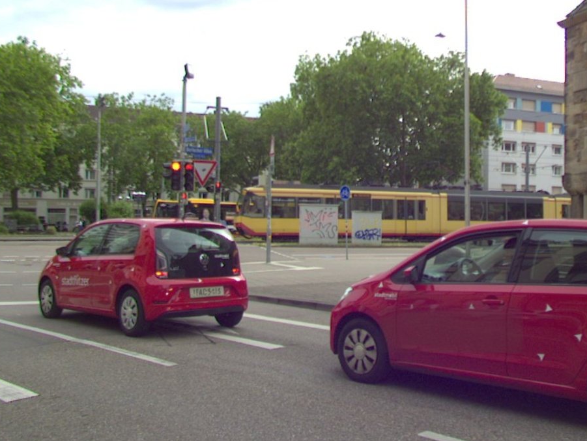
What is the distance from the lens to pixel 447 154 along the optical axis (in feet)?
201

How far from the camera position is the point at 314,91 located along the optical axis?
7521 cm

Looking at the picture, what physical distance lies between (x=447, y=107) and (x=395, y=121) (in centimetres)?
536

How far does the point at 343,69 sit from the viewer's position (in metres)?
62.5

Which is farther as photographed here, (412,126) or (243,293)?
(412,126)

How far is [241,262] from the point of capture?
29.5 ft

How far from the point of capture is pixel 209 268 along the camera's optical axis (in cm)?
841

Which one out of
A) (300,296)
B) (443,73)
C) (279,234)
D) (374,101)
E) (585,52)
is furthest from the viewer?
(443,73)

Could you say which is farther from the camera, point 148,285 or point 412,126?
point 412,126

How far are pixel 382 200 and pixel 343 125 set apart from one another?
818 inches

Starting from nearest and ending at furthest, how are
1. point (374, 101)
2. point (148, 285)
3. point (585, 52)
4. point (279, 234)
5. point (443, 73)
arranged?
point (148, 285) < point (585, 52) < point (279, 234) < point (374, 101) < point (443, 73)

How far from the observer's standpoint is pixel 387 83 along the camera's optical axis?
60.7m

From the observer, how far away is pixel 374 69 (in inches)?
2552

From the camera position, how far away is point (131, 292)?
321 inches

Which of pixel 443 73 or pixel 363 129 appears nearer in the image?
pixel 363 129

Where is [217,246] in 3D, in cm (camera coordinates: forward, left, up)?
(854, 95, -33)

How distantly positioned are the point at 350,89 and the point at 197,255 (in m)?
53.5

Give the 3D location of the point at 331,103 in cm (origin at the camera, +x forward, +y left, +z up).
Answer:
(6171, -376, 1085)

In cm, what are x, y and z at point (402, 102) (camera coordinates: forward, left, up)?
(5954, -1023, 1065)

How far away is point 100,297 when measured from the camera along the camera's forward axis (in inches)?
346

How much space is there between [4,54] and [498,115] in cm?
5022

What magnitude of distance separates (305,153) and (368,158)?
284 inches

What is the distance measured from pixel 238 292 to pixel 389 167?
66.2 meters
